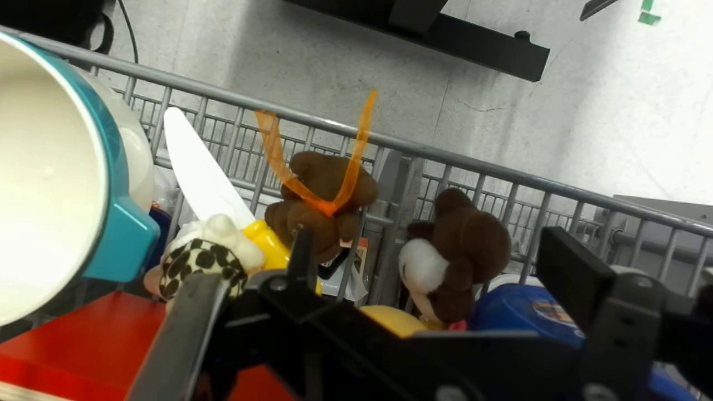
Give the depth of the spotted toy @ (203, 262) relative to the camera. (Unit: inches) 7.8in.
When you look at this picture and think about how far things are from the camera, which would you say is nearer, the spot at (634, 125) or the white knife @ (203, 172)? The white knife @ (203, 172).
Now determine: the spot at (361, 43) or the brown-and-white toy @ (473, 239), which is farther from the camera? The spot at (361, 43).
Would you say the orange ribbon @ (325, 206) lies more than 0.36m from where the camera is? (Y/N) N.
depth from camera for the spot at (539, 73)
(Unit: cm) 86.4cm.
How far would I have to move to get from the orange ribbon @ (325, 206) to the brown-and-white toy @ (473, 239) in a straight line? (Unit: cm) 7.3cm.
